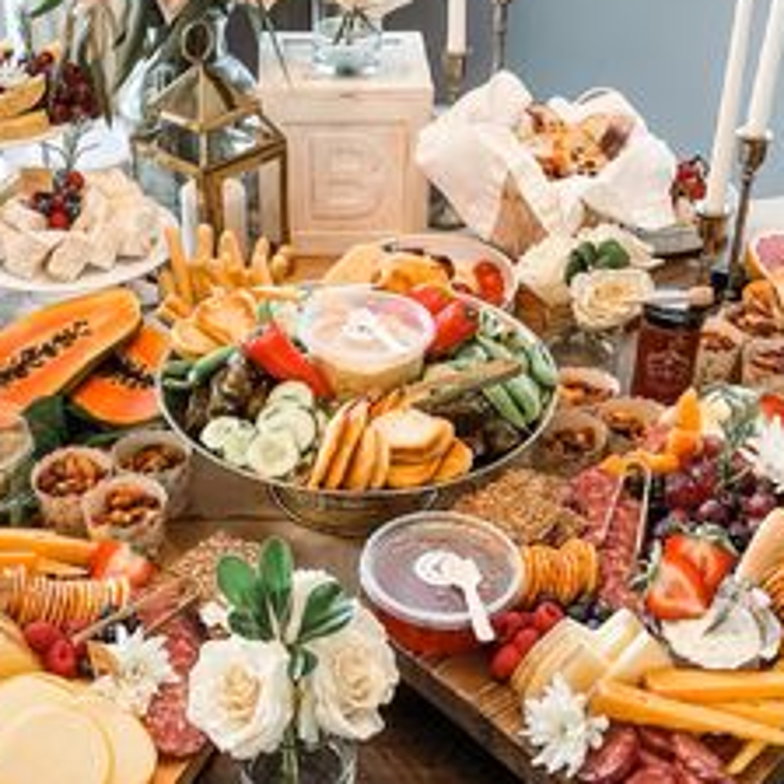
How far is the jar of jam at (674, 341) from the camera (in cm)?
141.7
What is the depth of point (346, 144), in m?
1.774
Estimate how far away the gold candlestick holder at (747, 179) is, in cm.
156.0
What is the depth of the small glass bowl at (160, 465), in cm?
133.5
